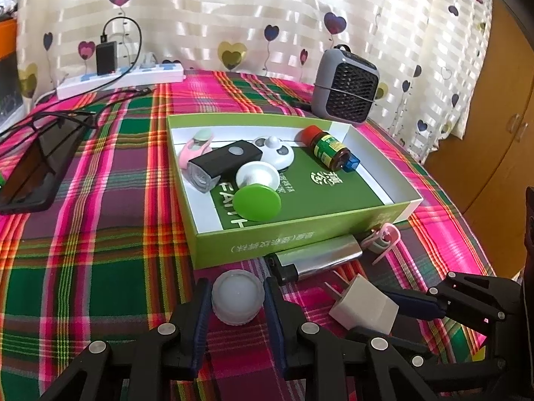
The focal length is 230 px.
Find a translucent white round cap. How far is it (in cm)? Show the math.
Position in the image: (238, 293)
Endpoints: (238, 269), (238, 325)
Size in pixels = 325 - 269 = 56 px
True size ~ 2.9 cm
Distance = focal length * true size / size in pixels = 230 * 2.9 / 56 = 11.9 cm
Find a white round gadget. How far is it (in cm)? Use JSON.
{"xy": [278, 154], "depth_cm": 20.6}
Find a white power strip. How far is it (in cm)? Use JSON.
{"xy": [144, 75], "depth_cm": 33.4}
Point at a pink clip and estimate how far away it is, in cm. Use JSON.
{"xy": [386, 237], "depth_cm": 17.5}
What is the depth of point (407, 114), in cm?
66.4
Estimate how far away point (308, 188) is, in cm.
20.8
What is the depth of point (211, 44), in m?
0.404
